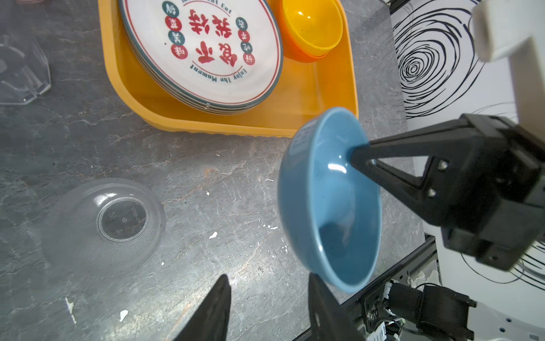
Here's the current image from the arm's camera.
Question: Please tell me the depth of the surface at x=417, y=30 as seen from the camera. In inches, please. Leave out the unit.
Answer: 23.8

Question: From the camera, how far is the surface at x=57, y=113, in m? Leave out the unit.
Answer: 0.193

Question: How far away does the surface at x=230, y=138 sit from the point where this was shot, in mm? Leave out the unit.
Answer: 288

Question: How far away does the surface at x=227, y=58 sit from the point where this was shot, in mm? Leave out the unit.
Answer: 264

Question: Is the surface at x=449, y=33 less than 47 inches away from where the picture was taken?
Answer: yes

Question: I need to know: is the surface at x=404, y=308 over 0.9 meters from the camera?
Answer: no

